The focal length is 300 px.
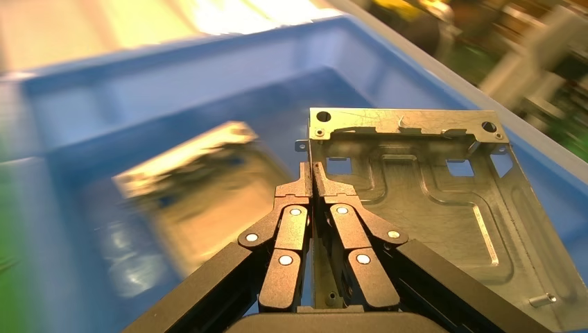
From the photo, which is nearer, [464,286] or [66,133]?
[464,286]

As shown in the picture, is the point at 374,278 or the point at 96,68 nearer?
the point at 374,278

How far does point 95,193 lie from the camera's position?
0.257 meters

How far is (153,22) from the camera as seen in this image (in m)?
0.429

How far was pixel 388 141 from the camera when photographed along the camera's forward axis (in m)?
0.193

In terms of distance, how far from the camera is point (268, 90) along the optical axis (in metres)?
0.388

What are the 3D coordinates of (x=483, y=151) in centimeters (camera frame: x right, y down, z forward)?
(11.8, -1.2, 19.0)

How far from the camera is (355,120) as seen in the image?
18.6cm

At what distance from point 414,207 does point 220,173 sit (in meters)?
0.189

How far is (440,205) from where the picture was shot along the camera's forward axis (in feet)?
0.587

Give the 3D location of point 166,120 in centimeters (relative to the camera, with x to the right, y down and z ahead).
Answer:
(-13.5, -5.2, 31.6)

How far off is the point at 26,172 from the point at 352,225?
0.202m

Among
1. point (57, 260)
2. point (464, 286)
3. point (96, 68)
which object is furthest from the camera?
point (96, 68)

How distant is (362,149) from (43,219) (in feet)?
0.627

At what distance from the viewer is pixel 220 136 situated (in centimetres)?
29.4

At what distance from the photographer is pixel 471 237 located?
0.169m

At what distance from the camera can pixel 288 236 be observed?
0.331 feet

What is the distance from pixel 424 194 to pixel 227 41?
0.242 meters

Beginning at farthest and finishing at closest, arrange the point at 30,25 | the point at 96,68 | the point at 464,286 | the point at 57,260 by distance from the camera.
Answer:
the point at 30,25, the point at 96,68, the point at 57,260, the point at 464,286

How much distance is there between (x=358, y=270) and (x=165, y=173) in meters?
0.223

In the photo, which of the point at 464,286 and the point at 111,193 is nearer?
the point at 464,286

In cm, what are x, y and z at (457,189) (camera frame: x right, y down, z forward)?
(9.8, 1.2, 18.3)

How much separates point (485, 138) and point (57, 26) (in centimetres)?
49.5
